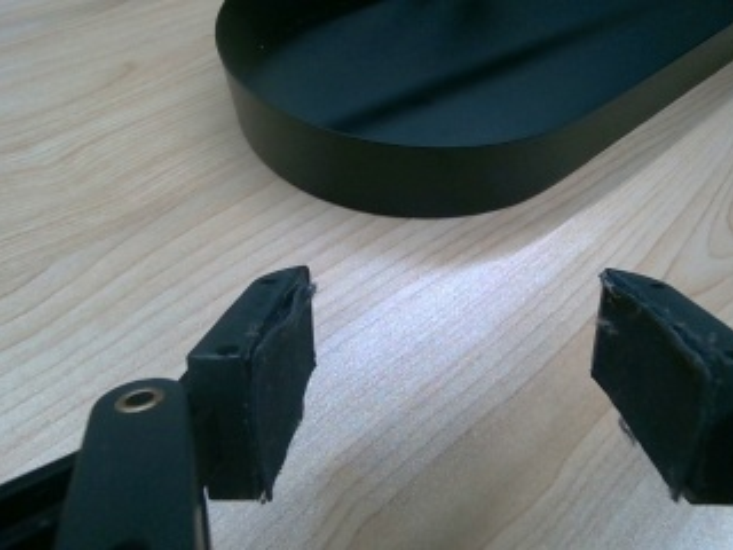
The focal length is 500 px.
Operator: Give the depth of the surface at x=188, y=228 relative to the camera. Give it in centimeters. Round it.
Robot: 17
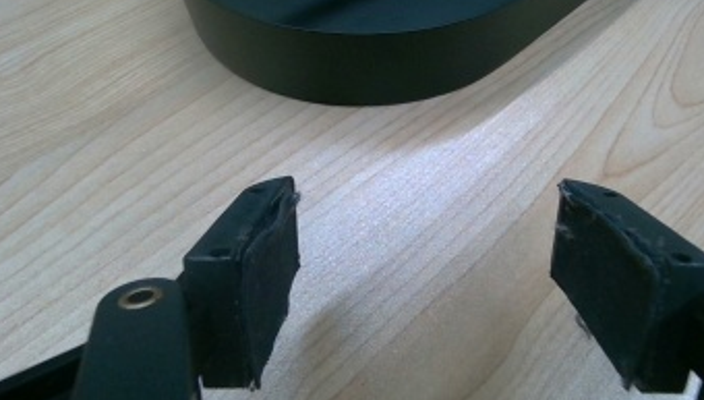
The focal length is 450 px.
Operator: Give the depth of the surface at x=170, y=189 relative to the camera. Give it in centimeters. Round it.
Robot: 14
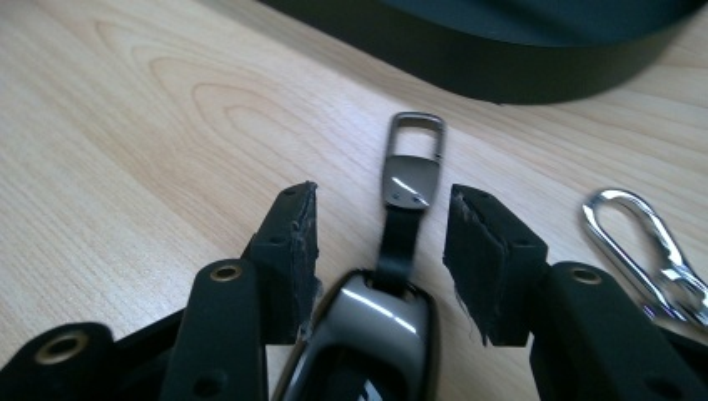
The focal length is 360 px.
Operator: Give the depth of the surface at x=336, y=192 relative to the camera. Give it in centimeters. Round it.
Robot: 14
